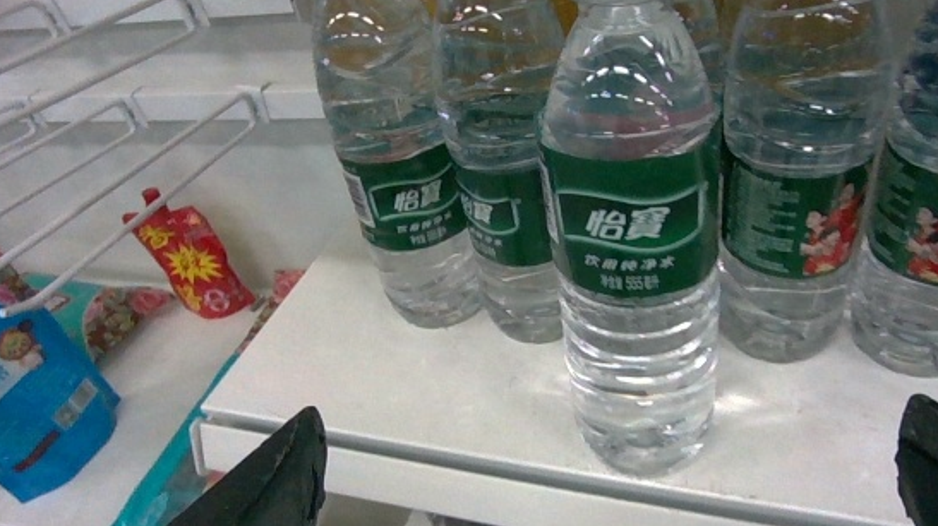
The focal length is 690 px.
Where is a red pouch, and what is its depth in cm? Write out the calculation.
Pixel: (180, 239)
Opposite edges: (158, 209), (230, 314)
Apparent size = √((230 − 158)² + (314 − 209)²) = 127 px
Physical size ≈ 14.9 cm
Distance from the camera = focal length × physical size / apparent size = 690 × 14.9 / 127 = 81.0 cm
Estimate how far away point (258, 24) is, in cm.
60.6
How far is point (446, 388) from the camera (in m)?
0.370
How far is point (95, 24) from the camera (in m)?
0.597
